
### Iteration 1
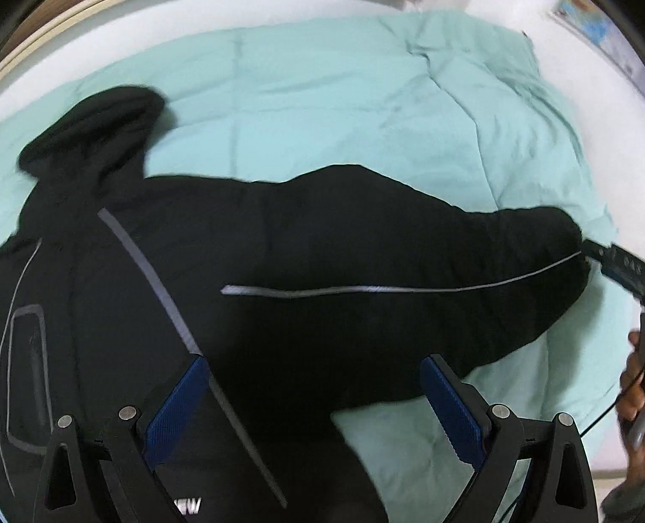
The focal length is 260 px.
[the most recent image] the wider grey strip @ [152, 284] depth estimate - 21 centimetres

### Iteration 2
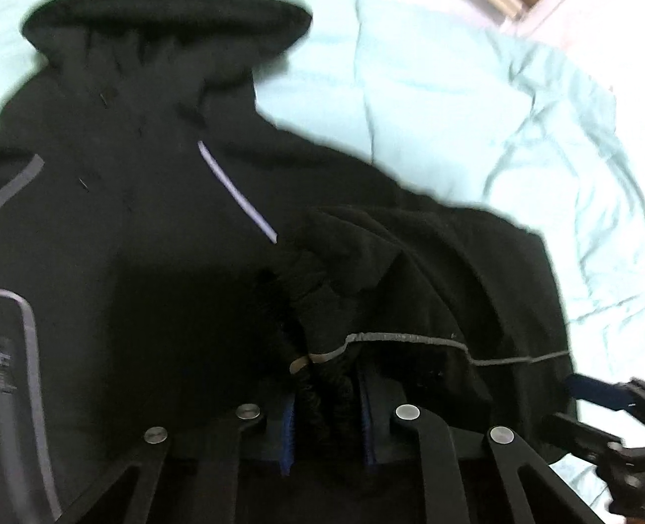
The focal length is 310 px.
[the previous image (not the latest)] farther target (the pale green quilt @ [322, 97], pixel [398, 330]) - The pale green quilt @ [322, 97]
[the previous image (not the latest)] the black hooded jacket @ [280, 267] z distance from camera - 23 centimetres

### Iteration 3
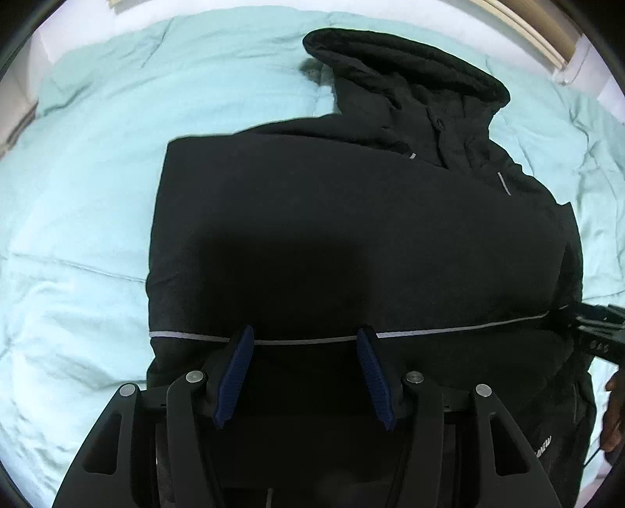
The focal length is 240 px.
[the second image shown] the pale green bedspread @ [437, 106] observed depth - 34 centimetres
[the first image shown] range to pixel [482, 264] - 27 centimetres
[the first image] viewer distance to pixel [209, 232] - 24 centimetres
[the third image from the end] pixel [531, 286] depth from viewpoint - 25 centimetres
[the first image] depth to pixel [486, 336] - 24 centimetres
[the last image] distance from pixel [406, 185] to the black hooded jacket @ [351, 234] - 5 centimetres
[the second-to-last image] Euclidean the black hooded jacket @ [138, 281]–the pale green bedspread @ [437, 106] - 38 centimetres
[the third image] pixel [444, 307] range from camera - 13 centimetres
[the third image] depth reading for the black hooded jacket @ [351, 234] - 13 centimetres
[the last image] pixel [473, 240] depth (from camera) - 14 centimetres
